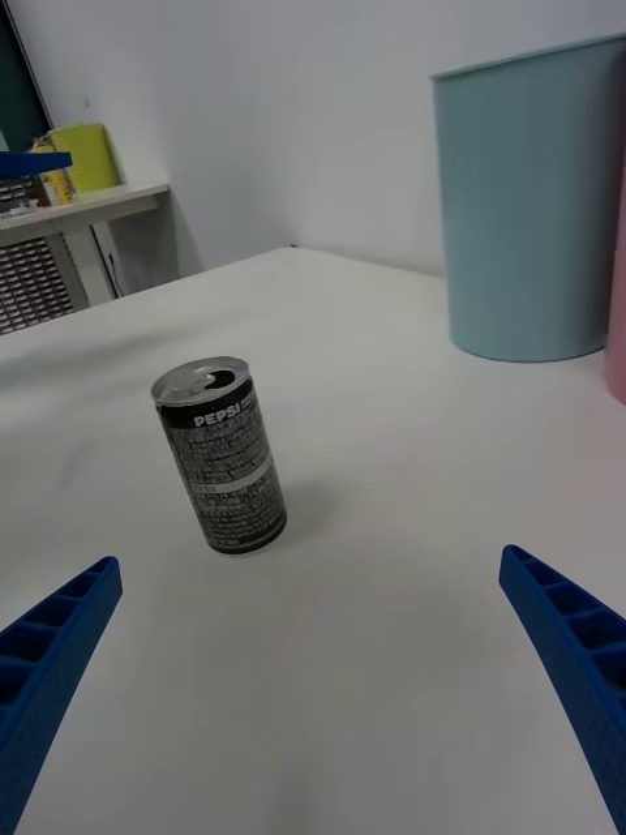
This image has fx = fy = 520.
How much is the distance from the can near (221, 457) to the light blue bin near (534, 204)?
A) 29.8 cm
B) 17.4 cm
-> A)
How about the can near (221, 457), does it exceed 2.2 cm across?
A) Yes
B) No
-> A)
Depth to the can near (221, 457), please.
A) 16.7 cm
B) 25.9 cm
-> B)
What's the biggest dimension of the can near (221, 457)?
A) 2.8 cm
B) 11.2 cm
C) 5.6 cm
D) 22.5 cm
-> B)
